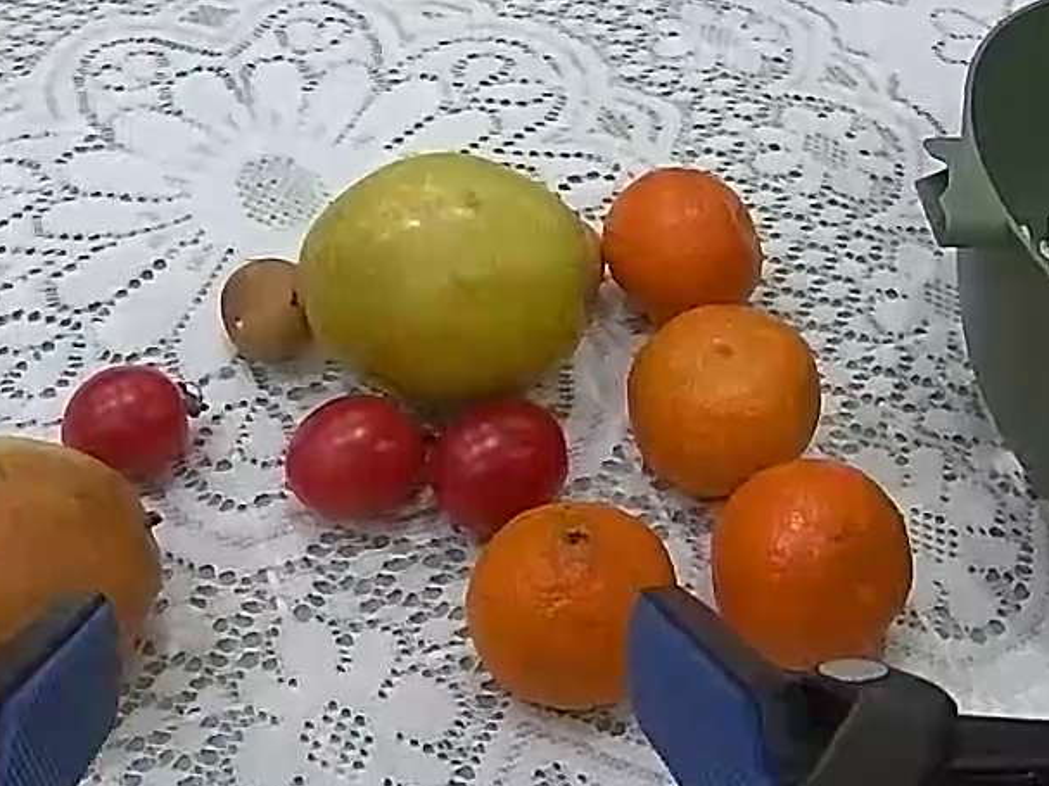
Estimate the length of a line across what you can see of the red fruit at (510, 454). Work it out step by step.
Physical span ~ 3.3 cm
Endpoints: (436, 498), (560, 425)
Apparent span = sqrt((560 - 436)**2 + (498 - 425)**2) = 144 px
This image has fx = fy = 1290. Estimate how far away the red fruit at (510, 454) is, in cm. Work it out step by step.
Distance = focal length * physical span / apparent span = 1290 * 3.3 / 144 = 29.6 cm
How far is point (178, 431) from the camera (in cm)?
31.0
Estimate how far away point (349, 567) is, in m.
0.298
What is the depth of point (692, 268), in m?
0.325
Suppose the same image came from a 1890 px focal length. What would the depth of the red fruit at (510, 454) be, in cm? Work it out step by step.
Distance = focal length * physical span / apparent span = 1890 * 3.3 / 144 = 43.3 cm
